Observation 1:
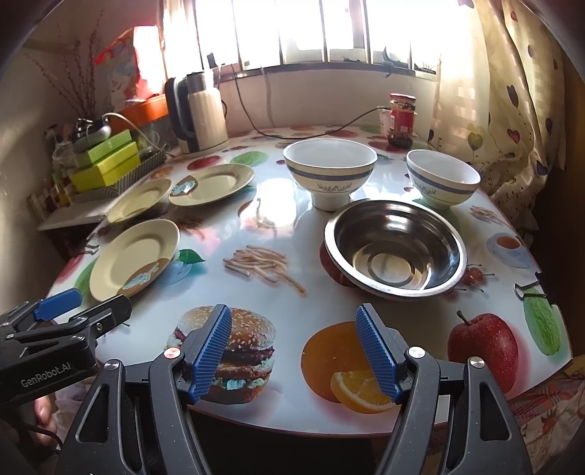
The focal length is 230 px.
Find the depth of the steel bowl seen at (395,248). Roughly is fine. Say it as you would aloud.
twenty-one centimetres
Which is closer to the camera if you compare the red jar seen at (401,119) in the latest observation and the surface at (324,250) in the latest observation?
the surface at (324,250) in the latest observation
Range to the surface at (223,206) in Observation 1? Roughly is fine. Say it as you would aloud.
thirty-one centimetres
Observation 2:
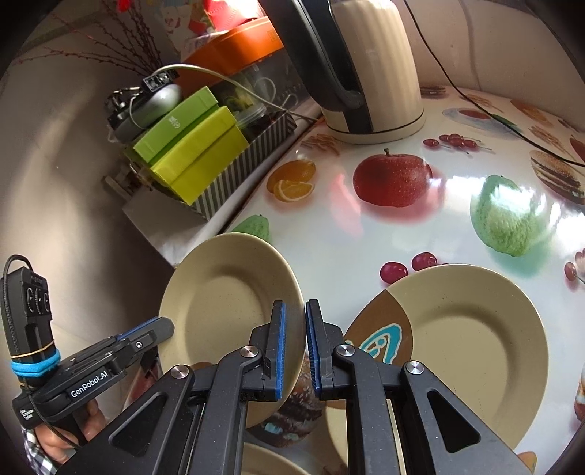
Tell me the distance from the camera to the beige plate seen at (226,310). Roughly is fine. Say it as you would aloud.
fifteen centimetres
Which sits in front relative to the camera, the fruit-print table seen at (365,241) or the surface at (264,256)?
the surface at (264,256)
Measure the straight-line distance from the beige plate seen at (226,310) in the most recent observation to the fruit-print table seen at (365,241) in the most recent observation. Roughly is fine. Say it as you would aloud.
twelve centimetres
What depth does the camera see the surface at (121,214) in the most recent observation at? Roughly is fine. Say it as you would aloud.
seventy-two centimetres
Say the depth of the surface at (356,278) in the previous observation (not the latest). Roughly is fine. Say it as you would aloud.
fifteen centimetres
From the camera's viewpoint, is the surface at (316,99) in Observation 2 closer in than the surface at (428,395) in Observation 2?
no
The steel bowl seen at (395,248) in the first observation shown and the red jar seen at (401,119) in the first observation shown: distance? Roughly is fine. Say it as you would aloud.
thirty-nine centimetres
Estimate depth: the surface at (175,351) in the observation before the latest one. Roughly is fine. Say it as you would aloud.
seven centimetres
